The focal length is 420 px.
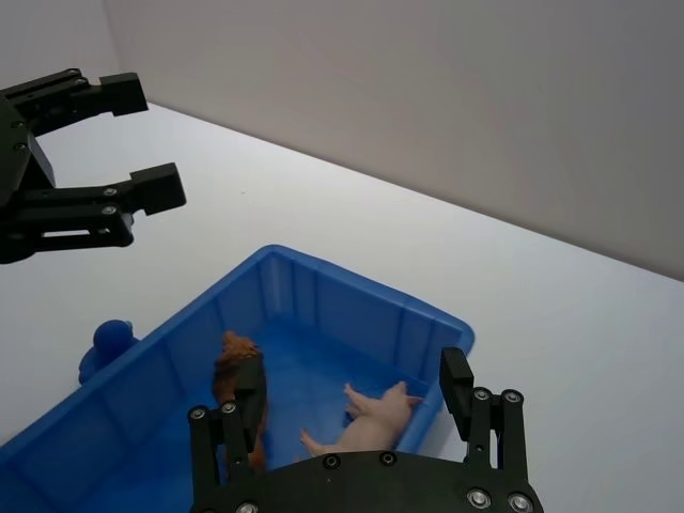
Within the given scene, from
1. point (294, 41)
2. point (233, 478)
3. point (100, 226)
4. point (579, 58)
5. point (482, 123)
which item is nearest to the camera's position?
point (233, 478)

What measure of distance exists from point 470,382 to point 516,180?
38.5 cm

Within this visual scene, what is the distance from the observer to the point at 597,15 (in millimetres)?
368

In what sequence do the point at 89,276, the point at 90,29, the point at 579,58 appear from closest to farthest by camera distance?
the point at 579,58 → the point at 89,276 → the point at 90,29

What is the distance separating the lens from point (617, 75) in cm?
38.0

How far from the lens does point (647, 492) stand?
269mm

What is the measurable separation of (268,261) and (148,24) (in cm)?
59.9

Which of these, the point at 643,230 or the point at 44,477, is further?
the point at 643,230

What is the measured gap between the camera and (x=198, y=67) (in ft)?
2.26

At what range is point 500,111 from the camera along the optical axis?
45.6 cm

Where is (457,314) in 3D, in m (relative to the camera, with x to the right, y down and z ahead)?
(0.109, 0.053, 0.389)

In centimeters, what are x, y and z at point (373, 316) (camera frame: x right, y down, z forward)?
(2.6, 4.5, 31.7)

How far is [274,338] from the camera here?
1.171ft

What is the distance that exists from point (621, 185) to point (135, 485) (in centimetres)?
49.5

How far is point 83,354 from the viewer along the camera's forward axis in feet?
1.14

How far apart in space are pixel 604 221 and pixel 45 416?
1.686ft

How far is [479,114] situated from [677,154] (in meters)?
0.19

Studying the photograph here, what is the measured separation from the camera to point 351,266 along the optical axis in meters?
0.44

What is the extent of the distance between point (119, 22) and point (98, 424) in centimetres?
75.8

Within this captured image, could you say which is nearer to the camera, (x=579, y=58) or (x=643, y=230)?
(x=579, y=58)

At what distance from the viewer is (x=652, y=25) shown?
1.151 feet

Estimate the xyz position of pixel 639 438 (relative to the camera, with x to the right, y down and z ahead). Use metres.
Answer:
(0.213, 0.129, 0.296)

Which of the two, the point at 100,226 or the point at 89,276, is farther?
the point at 89,276
